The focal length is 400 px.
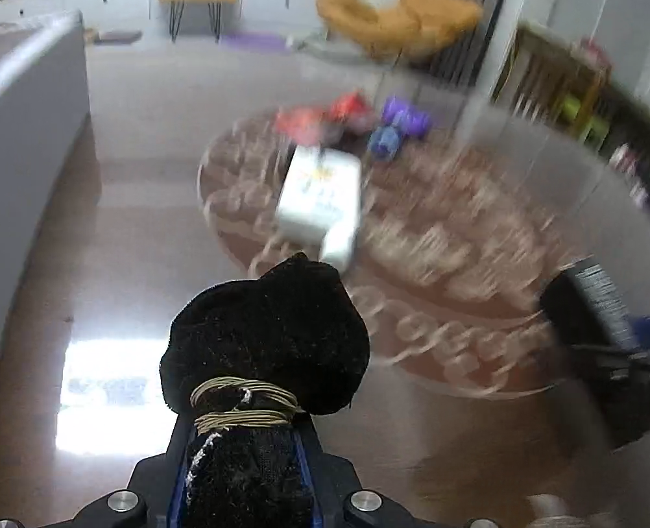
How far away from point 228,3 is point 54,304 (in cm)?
279.8

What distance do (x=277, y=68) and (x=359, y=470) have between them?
1.515 feet

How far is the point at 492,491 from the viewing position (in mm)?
159

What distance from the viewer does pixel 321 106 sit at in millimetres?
398

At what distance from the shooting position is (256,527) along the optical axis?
7.0cm

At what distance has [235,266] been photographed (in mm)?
210

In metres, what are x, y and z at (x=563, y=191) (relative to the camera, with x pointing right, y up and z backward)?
(0.317, 0.105, -0.454)

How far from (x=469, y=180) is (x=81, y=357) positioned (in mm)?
352

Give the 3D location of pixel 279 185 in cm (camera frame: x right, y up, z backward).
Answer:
(-3.0, 5.5, -27.4)

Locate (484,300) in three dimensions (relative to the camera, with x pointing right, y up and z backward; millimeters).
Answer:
(106, -20, -250)

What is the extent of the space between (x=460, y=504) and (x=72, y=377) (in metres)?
0.184

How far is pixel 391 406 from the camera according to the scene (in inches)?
6.97

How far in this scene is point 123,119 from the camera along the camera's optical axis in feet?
0.986

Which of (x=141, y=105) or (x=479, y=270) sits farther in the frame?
(x=141, y=105)

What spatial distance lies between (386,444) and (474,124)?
47.3 centimetres

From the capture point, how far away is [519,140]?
531 mm

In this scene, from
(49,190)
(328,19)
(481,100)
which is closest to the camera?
(49,190)

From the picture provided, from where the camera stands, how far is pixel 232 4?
2.268 metres

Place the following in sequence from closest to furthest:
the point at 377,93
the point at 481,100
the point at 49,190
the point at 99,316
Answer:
the point at 99,316
the point at 49,190
the point at 377,93
the point at 481,100

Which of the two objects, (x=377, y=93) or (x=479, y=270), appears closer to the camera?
(x=479, y=270)

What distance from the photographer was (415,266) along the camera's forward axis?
25.1cm

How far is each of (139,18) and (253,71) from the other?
252.4cm

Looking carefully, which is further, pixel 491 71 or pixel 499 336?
pixel 491 71
